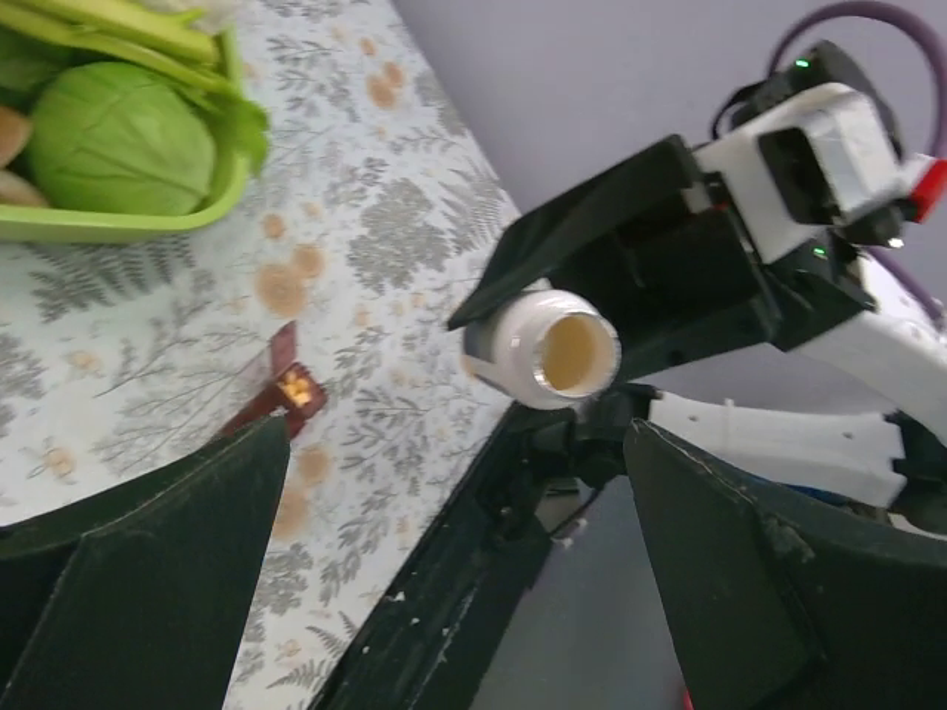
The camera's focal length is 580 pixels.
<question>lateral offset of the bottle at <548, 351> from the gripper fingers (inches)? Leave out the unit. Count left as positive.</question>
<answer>-1.4</answer>
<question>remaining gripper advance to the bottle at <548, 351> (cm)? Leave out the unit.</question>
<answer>6.9</answer>
